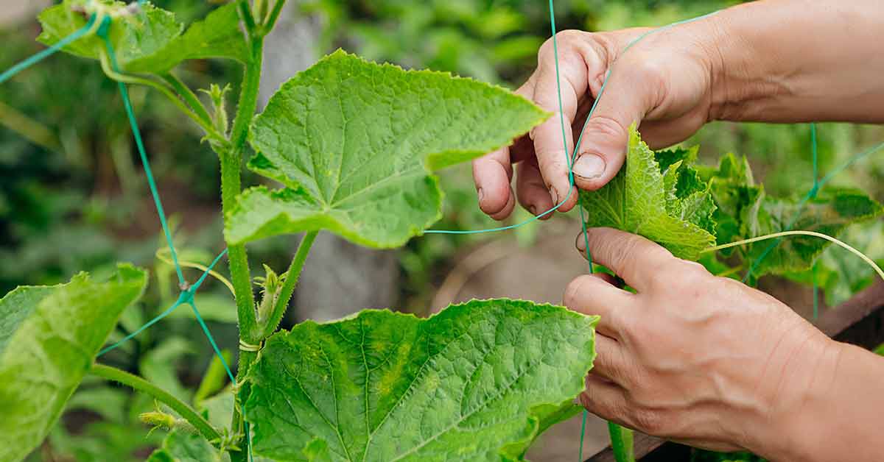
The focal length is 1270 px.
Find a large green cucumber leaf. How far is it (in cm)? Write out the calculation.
Location: (367, 148)
Edges: (227, 215), (521, 98)
Span in pixels = √((521 - 227)² + (215 - 98)²) = 316 px
True span ≈ 13.2 cm
Distance from the camera = focal length × true span / span in pixels = 1270 × 13.2 / 316 = 53.1 cm
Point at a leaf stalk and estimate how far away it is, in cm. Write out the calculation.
Location: (159, 396)
Edges: (94, 364), (220, 434)
Span in pixels = √((220 - 94)² + (434 - 364)²) = 144 px
True span ≈ 5.9 cm
Distance from the camera = focal length × true span / span in pixels = 1270 × 5.9 / 144 = 52.0 cm
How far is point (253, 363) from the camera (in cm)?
54.7
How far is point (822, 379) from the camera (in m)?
0.59
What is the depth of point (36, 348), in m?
0.47
